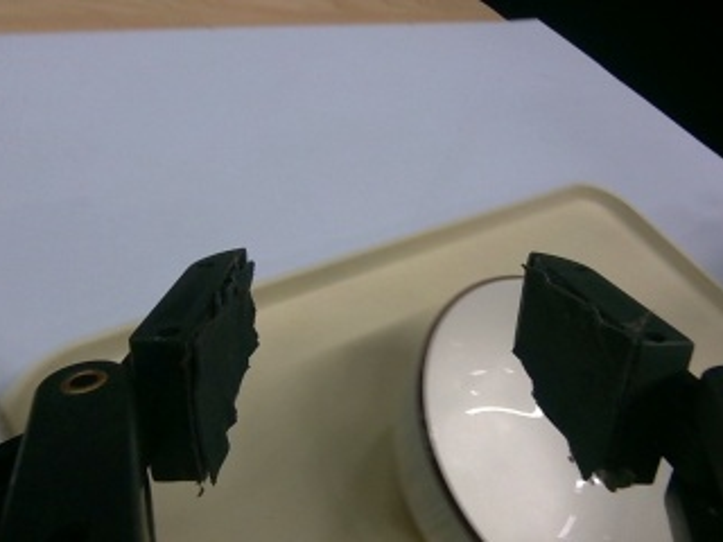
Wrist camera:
Input: i need the depth for the spot at pixel column 538, row 193
No need to be exact. Reply in plain English.
Output: The distance between the lens and the spot at pixel column 538, row 193 is 0.33m.
Input: How far apart, point to point, are the spot at pixel column 538, row 193 and the spot at pixel column 330, row 105? No need to be exact. Reply in plain English.
Output: Between the spot at pixel column 538, row 193 and the spot at pixel column 330, row 105, the distance is 0.16m.
Input: Check which of the spot at pixel column 425, row 303 and the spot at pixel column 333, row 161 is farther from the camera. Reply in plain English.
Output: Between the spot at pixel column 425, row 303 and the spot at pixel column 333, row 161, the greater distance from the camera belongs to the spot at pixel column 333, row 161.
Input: the depth at the spot at pixel column 245, row 28? No need to be exact. Reply in plain English.
Output: The spot at pixel column 245, row 28 sits 0.41m from the camera.
Input: Estimate the distance between the camera and the spot at pixel column 330, row 105. No need to be exact. Reply in plain English.
Output: The range from the camera to the spot at pixel column 330, row 105 is 0.35m.
Input: Compute the depth of the spot at pixel column 712, row 285 in camera coordinates. No need to be exact. Reply in plain English.
Output: The camera sees the spot at pixel column 712, row 285 at a depth of 0.32m.
Input: please estimate depth for the spot at pixel column 71, row 181
No need to be exact. Reply in plain English.
Output: The spot at pixel column 71, row 181 sits 0.24m from the camera.
Input: how far between the spot at pixel column 425, row 303 and the spot at pixel column 333, row 161
No need to be exact. Reply in plain English.
Output: A straight line from the spot at pixel column 425, row 303 to the spot at pixel column 333, row 161 would be 0.11m long.
